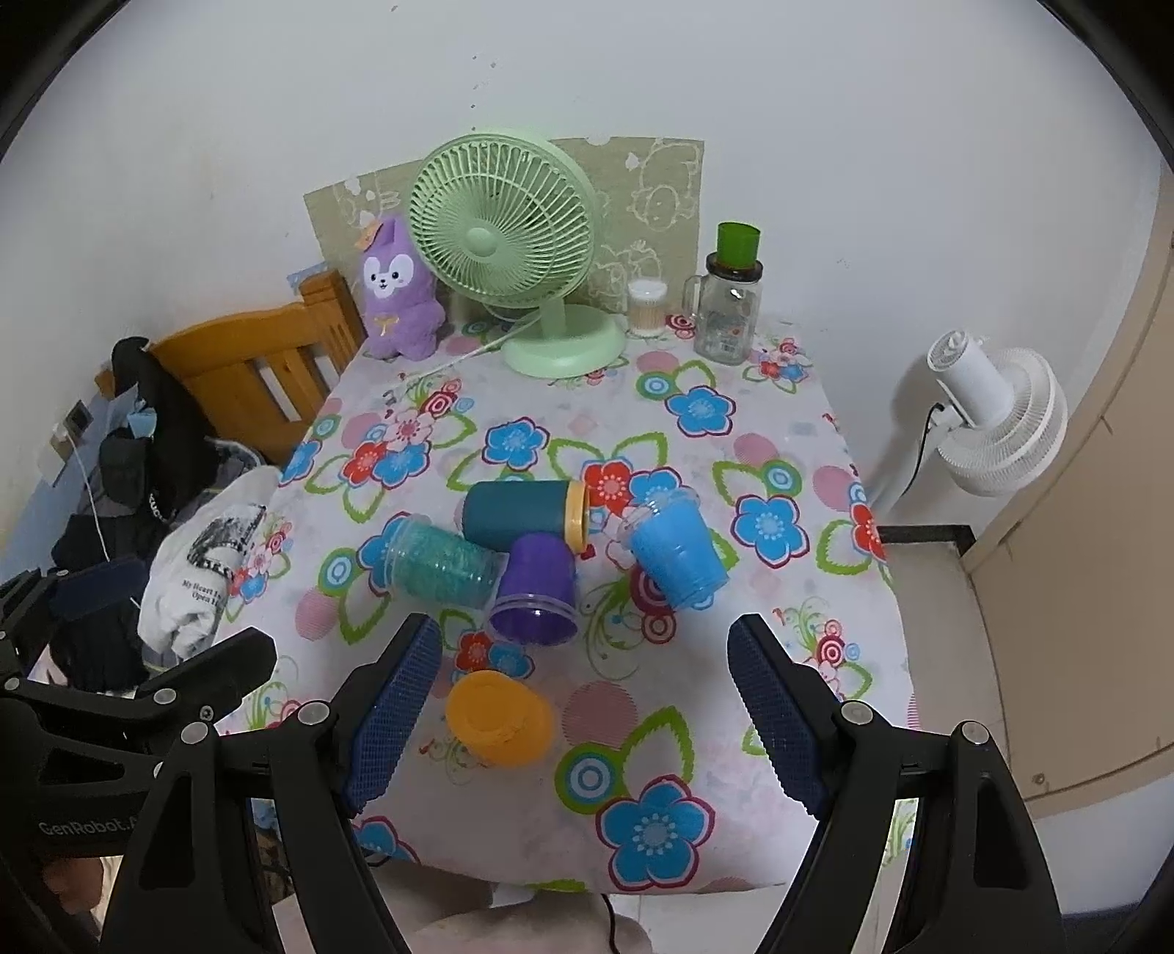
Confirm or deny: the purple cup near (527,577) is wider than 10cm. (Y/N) N.
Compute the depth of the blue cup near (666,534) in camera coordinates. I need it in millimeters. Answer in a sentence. The estimated depth of the blue cup near (666,534) from the camera is 350mm.
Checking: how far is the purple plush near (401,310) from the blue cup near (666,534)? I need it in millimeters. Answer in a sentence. The vector from the purple plush near (401,310) to the blue cup near (666,534) has a length of 494mm.
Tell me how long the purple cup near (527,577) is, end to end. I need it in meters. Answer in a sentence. The real-world length of the purple cup near (527,577) comes to approximately 0.091m.
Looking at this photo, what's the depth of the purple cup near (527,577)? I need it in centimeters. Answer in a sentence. In this image, the depth of the purple cup near (527,577) is roughly 32.7cm.
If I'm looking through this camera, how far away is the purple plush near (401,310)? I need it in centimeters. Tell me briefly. The depth of the purple plush near (401,310) is 56.9cm.
